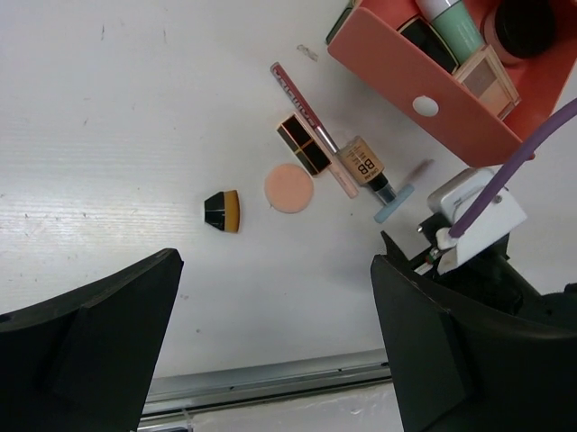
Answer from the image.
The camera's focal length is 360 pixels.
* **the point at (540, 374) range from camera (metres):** 0.05
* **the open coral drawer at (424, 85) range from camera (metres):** 0.28
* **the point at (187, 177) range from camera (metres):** 0.39
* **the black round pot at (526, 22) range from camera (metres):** 0.32
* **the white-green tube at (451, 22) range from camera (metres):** 0.30
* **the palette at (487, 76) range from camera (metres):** 0.30
